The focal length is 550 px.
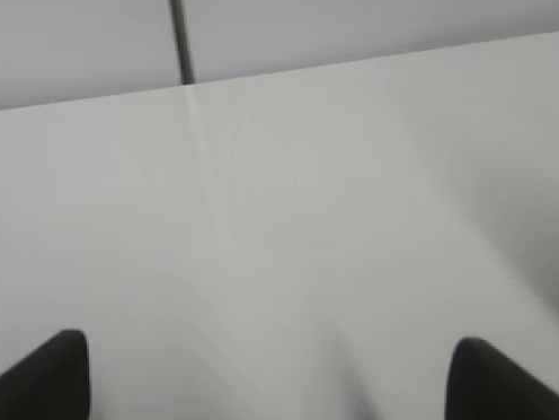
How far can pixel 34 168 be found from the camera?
0.949 ft

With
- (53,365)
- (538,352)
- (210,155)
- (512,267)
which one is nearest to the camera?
(53,365)

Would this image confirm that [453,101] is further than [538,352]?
Yes

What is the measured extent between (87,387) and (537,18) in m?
0.425

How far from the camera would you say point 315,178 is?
0.282 metres

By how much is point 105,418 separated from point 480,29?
0.369 m

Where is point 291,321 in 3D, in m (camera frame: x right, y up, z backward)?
(0.004, -0.042, -0.208)

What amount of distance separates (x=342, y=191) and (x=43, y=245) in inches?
5.52

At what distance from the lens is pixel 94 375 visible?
0.188 m

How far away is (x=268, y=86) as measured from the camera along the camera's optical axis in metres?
0.368

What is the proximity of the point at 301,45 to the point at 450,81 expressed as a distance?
101 millimetres

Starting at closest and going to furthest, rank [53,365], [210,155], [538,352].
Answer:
1. [53,365]
2. [538,352]
3. [210,155]

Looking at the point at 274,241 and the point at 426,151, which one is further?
the point at 426,151

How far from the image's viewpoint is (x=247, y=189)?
275 millimetres

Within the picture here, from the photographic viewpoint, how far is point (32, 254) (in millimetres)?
236

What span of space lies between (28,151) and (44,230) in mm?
75

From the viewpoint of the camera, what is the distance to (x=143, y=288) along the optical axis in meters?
0.220

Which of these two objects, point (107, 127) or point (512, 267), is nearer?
point (512, 267)

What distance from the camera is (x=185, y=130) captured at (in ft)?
1.055

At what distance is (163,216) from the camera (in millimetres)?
257

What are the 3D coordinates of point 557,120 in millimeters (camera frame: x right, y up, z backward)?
(161, 52, -330)

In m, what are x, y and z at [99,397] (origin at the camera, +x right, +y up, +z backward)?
(-0.059, -0.061, -0.180)

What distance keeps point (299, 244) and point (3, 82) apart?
8.64 inches
